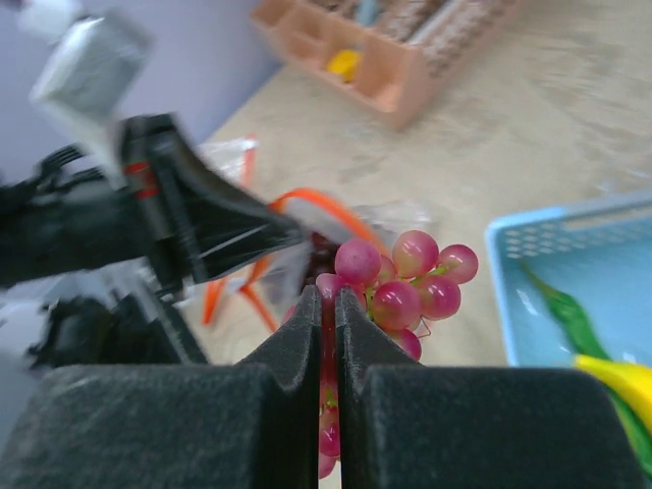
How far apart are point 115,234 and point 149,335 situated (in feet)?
1.230

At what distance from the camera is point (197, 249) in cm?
25.4

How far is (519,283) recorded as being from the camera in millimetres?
406

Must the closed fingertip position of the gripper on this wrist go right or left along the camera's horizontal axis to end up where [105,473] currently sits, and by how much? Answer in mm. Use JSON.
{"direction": "left", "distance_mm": 16}

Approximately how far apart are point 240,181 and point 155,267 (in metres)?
0.330

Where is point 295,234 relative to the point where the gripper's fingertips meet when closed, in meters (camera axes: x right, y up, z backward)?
(-0.025, 0.027, -0.140)

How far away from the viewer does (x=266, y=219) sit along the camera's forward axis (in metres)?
0.271

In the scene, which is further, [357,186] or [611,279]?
[357,186]

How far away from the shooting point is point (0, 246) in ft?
0.690

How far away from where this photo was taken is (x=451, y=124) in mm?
517

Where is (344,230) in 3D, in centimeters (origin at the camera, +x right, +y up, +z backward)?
(0.8, 1.3, -27.1)

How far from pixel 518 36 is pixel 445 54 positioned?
0.112 meters

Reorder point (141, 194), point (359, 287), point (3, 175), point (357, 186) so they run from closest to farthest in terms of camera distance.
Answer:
point (359, 287), point (141, 194), point (357, 186), point (3, 175)

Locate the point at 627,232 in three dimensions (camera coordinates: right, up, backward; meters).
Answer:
(0.267, 0.016, -0.359)

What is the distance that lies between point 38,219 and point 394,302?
0.198m

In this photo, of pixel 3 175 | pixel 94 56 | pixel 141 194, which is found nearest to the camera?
pixel 94 56

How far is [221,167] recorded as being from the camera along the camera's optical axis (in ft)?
1.815

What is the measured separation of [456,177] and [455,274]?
0.348 meters

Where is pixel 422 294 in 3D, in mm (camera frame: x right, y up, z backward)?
(35, -17, -155)

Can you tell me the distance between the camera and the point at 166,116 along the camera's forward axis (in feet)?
0.769

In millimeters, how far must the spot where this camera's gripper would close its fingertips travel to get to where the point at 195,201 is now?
126

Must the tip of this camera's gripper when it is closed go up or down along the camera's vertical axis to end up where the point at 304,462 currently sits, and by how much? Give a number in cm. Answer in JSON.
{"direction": "down", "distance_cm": 2.0}

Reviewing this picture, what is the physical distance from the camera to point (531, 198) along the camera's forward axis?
438mm

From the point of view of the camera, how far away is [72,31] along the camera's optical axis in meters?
0.163

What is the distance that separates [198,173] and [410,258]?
13.8 cm

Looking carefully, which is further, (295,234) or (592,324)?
(592,324)
